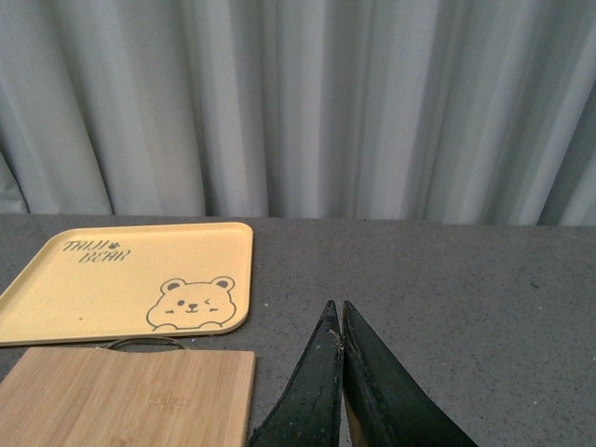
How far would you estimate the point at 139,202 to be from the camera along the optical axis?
0.66m

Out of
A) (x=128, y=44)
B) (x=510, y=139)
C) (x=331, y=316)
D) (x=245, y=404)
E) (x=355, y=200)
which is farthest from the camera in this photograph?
(x=355, y=200)

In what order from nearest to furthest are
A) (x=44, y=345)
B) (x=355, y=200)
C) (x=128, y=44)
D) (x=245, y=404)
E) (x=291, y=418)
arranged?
(x=291, y=418)
(x=245, y=404)
(x=44, y=345)
(x=128, y=44)
(x=355, y=200)

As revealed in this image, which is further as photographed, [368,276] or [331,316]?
[368,276]

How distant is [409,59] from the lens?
52.4 centimetres

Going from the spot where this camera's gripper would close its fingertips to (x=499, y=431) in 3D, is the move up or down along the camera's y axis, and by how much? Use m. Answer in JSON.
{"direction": "down", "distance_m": 0.160}

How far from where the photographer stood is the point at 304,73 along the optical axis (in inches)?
21.53

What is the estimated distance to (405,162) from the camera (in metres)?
0.60

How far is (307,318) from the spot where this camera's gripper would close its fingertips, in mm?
357

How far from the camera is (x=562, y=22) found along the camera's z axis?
0.49 metres

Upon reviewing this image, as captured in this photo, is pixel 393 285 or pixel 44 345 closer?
pixel 44 345

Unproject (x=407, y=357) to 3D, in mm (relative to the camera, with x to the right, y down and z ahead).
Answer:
(118, 139, 399)

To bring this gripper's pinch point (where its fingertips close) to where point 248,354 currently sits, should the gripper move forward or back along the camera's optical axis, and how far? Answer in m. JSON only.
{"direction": "forward", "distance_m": 0.282}

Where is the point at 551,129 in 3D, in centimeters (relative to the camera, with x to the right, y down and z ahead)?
(38.4, -14.9, 55.6)

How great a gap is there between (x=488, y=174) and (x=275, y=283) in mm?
385

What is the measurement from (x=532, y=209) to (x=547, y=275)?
0.14 metres

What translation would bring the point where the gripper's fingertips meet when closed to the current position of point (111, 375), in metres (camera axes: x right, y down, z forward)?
(-0.192, 0.122, 0.260)

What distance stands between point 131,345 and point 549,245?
0.62 m

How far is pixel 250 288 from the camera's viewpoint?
19.53 inches

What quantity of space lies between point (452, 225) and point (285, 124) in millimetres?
332

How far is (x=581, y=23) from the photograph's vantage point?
488 millimetres

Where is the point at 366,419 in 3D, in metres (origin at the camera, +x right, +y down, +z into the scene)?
(0.013, 0.037, 0.070)

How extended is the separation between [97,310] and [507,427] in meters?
0.46

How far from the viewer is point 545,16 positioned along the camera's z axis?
47.2 centimetres

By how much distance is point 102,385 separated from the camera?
352mm

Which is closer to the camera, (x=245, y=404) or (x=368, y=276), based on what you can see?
(x=245, y=404)

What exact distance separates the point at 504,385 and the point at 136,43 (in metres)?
0.60
